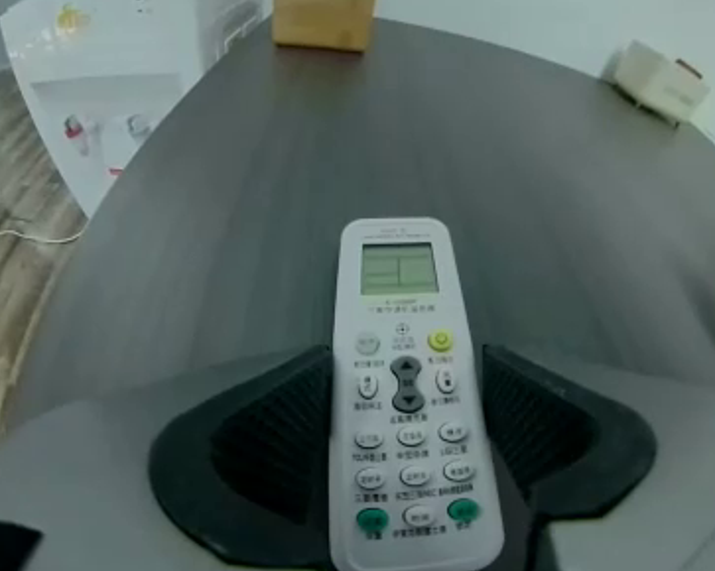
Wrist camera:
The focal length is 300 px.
point (461, 365) / the remote control @ (400, 347) distance = 0.8 inches
point (420, 186) / point (333, 93) distance = 5.2 inches
point (621, 300) / point (172, 237) distance = 9.9 inches
point (327, 300) / point (207, 310) distance = 2.0 inches
camera depth of the remote control @ (400, 347) = 4.0 inches
estimated depth of point (172, 237) = 5.4 inches
